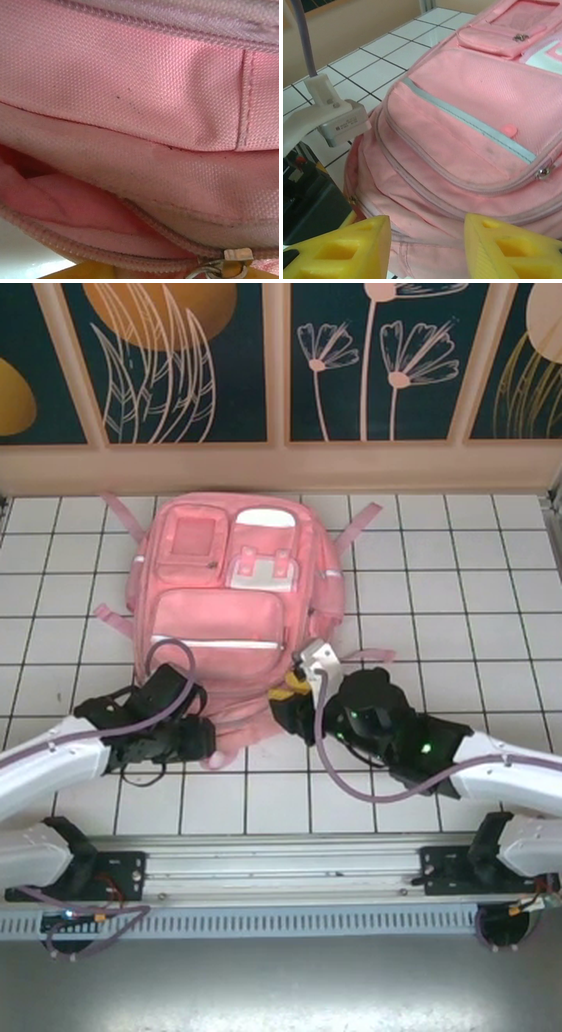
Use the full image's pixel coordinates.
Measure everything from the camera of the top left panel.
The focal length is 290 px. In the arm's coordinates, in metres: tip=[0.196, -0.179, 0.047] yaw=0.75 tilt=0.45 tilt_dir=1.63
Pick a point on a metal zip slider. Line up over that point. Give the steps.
Metal zip slider: at (229, 265)
Spot straight below the gripper: (163, 272)
Gap right in the picture ≈ 0.012 m
Gap up in the picture ≈ 0.011 m
Picture right, in the arm's axes = (cos(yaw), sin(yaw)) = (cos(0.75), sin(0.75)) = (0.732, 0.682)
Picture up, in the arm's axes = (-sin(yaw), cos(yaw)) = (-0.682, 0.732)
Move = gap right * picture right + gap up * picture up = 0.012 * (0.732, 0.682) + 0.011 * (-0.682, 0.732) = (0.001, 0.016) m
Goal = tip + move = (0.196, -0.179) + (0.001, 0.016) = (0.197, -0.163) m
Distance to move = sqrt(0.001^2 + 0.016^2) = 0.016 m
Already lined up (within 0.02 m)? 0.016 < 0.02, so yes
